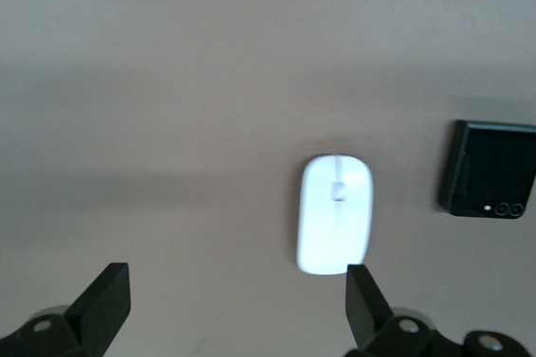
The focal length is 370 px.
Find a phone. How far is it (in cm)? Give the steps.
Position in the image: (493, 182)
Opposite edges: (479, 216), (503, 124)
Size in pixels = sqrt((503 - 479)**2 + (216 - 124)**2) = 95 px
True size ~ 8.1 cm
Depth = focal length * true size / size in pixels = 370 * 8.1 / 95 = 31.5 cm
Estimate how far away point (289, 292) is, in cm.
34.1
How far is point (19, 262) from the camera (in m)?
0.320
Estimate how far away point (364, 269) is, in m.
0.144
